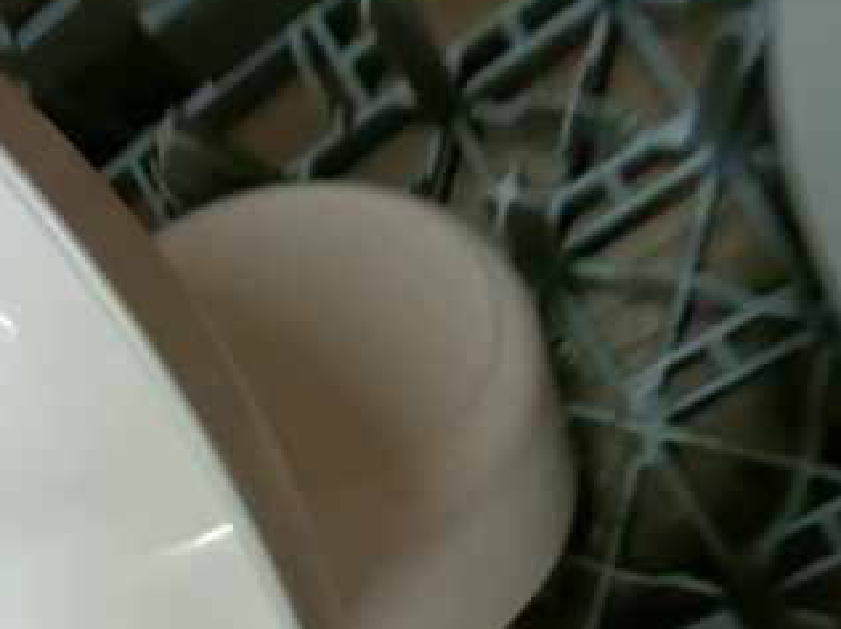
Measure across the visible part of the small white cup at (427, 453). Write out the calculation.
Actual size ≈ 9.8 cm
Edge pixels: (307, 184), (505, 627)
Apparent size = √((505 − 307)² + (627 − 184)²) = 485 px
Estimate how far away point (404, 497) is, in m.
0.152
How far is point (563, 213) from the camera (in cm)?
23.0
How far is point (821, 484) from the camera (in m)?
0.214
